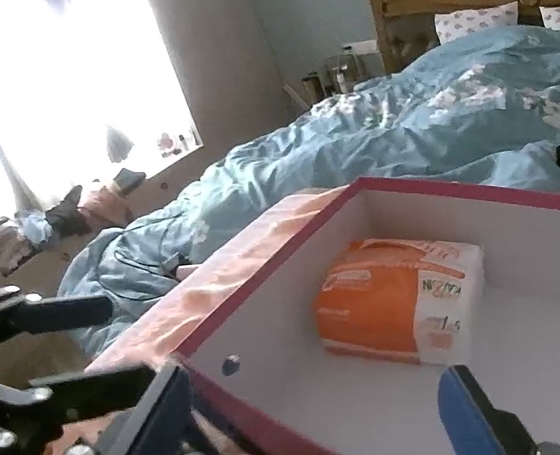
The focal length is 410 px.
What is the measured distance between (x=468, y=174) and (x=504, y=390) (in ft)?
1.829

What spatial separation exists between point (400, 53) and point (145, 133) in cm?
158.4

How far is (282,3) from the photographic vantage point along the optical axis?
2.492 meters

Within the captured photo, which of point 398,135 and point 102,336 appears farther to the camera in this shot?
point 398,135

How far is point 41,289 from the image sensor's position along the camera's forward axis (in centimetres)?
193.4

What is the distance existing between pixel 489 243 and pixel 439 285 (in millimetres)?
78

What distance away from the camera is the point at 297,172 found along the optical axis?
3.126 feet

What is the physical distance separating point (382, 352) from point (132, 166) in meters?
2.403

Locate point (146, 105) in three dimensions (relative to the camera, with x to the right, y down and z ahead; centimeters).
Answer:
(-83.7, -77.0, 241.0)

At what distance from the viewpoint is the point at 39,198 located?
6.935 feet

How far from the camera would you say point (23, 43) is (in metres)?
1.900

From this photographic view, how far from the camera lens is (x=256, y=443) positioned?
10.19 inches

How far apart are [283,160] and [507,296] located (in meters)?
0.771

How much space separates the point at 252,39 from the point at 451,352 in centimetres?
278.7

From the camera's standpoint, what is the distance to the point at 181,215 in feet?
3.668

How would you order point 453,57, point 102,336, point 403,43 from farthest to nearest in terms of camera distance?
point 403,43
point 453,57
point 102,336

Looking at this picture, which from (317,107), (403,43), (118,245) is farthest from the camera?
(403,43)

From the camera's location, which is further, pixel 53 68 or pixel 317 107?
pixel 53 68

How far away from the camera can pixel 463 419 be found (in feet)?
0.294

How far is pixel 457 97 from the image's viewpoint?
114.2 centimetres

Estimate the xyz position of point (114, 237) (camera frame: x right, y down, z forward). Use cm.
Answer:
(-49.1, 2.1, 115.5)

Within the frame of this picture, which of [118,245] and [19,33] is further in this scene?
[19,33]

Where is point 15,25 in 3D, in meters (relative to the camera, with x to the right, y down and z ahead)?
(-1.567, -1.220, 1.845)
